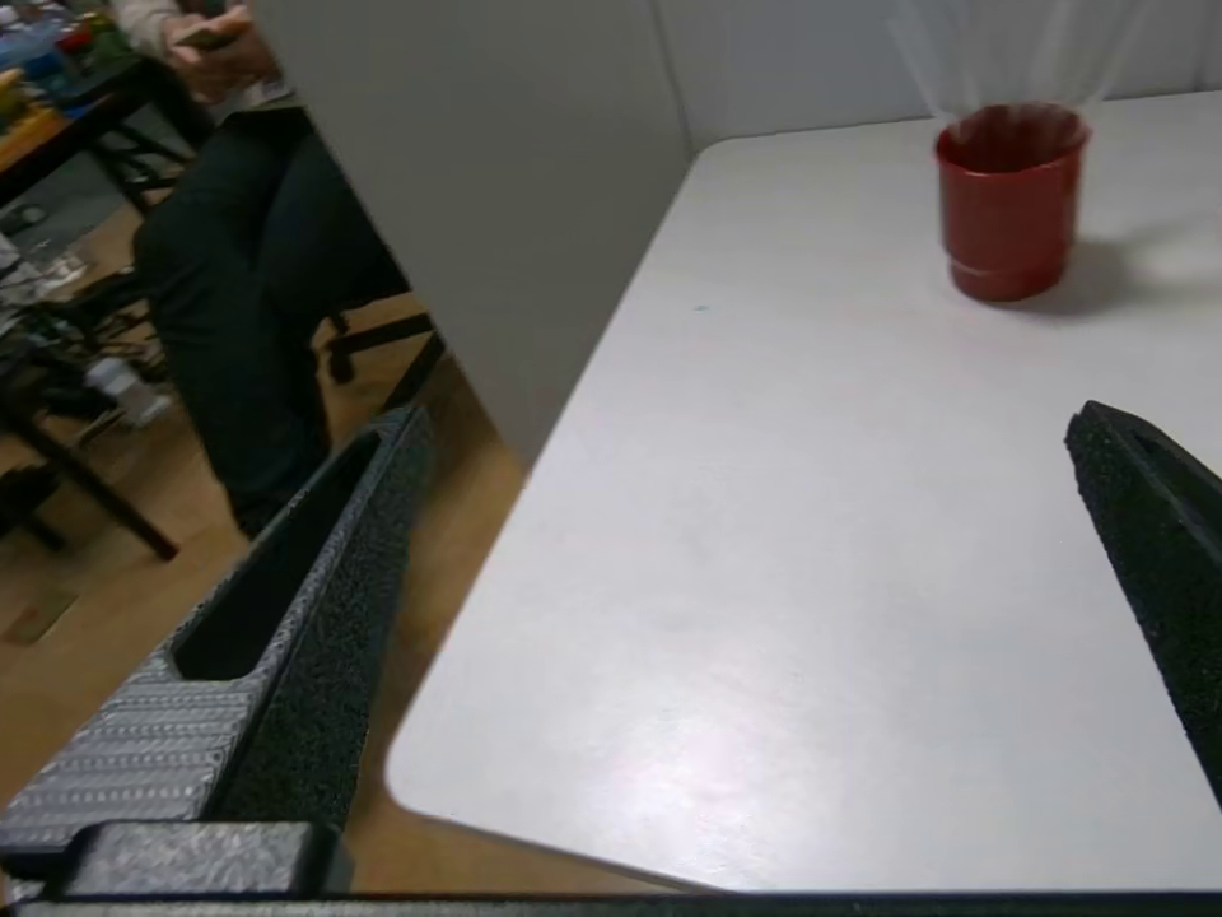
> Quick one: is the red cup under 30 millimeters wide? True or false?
false
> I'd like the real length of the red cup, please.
111 millimeters
